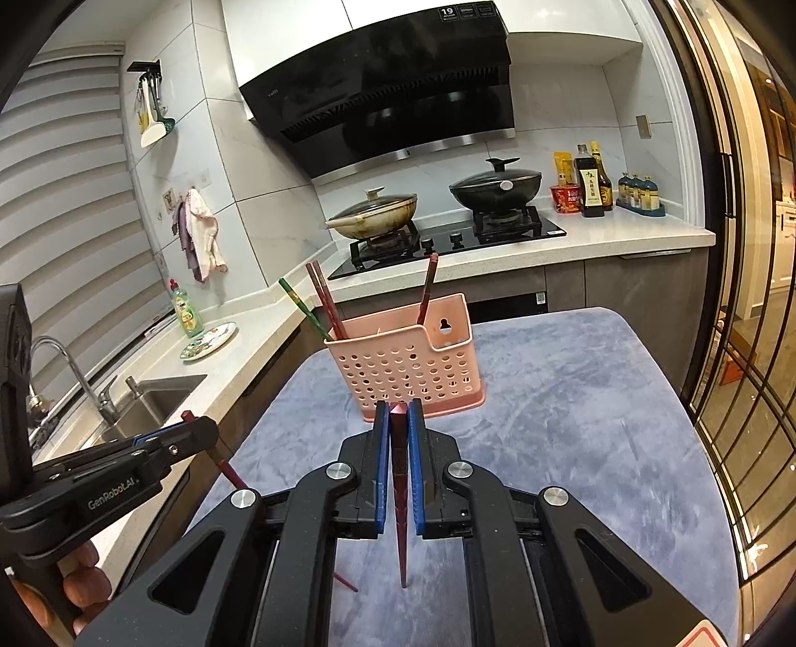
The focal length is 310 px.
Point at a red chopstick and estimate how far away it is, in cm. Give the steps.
Pixel: (435, 257)
Edge pixels: (420, 324), (435, 252)
Apparent span = sqrt((435 - 420)^2 + (324 - 252)^2) = 74 px
Real span: about 8.6 cm
Depth = focal length * real span / apparent span = 310 * 8.6 / 74 = 36.0 cm
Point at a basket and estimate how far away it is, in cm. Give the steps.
Pixel: (393, 360)
Edge pixels: (345, 379), (473, 348)
Apparent span = sqrt((473 - 345)^2 + (379 - 348)^2) = 132 px
Real span: about 17.9 cm
Depth = focal length * real span / apparent span = 310 * 17.9 / 132 = 42.0 cm
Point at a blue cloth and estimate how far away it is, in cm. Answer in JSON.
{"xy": [578, 412], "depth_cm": 33.8}
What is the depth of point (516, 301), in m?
0.813
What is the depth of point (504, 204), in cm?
87.2
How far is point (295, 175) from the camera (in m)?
1.131
